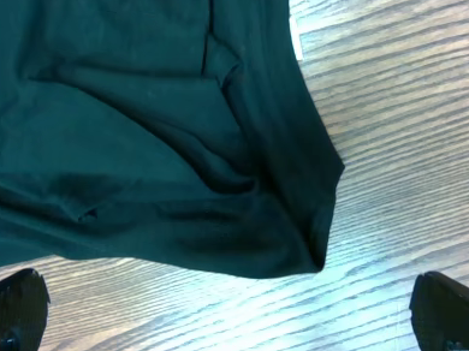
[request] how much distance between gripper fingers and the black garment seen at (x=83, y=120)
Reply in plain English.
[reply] The straight-line distance between the gripper tips and the black garment is 19.7 centimeters.
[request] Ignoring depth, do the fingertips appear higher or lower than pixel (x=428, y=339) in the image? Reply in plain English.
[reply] In the image, the fingertips appear higher than pixel (x=428, y=339).
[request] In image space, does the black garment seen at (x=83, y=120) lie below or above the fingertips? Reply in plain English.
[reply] The black garment seen at (x=83, y=120) appears above the fingertips in the image.
